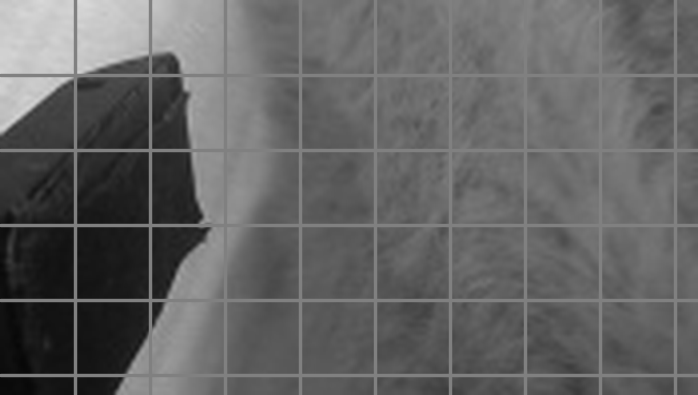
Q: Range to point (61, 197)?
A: Around 7.8 cm.
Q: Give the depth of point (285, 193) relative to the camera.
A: Around 12.4 cm.
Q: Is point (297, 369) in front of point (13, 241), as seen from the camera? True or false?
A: False.
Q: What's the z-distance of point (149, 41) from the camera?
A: Around 12.8 cm.
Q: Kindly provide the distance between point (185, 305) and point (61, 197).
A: Around 4.7 cm.
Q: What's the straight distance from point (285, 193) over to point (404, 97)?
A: Around 3.8 cm.
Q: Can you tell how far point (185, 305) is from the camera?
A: Around 12.3 cm.
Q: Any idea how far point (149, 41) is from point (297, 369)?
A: Around 5.1 cm.
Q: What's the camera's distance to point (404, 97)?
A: Around 9.1 cm.
